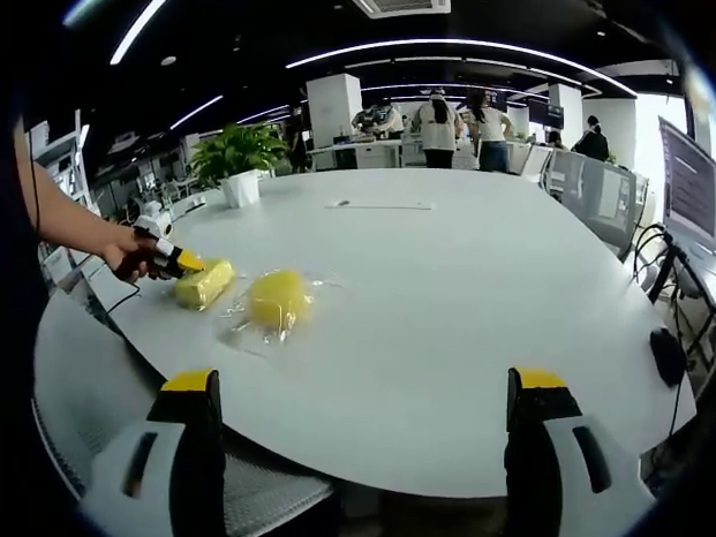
The camera depth at pixel (476,423) is 14.9 cm.
The camera depth at pixel (393,211) is 60.4 cm.
The camera depth at pixel (436,319) is 26.3 cm.
The camera depth at pixel (256,137) is 75.3 cm.
The camera depth at pixel (248,115) is 481.0 cm.
The camera depth at pixel (527,407) is 6.2 cm.
